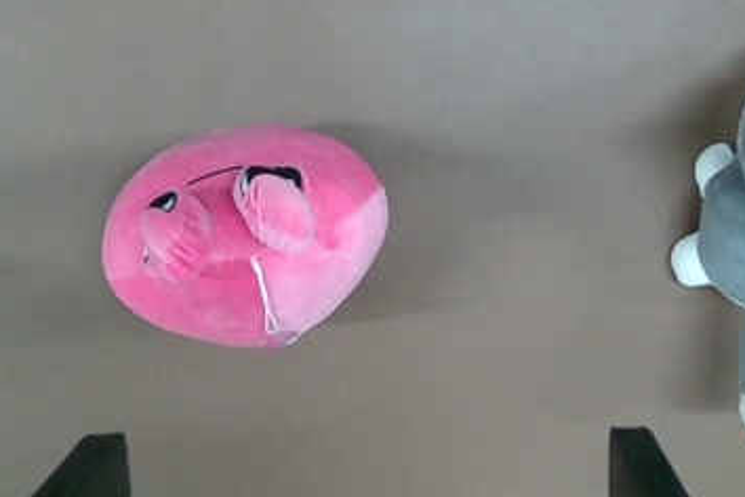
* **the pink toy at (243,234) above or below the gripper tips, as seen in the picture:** above
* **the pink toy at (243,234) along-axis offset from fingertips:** 0.299 metres
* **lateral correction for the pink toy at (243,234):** left
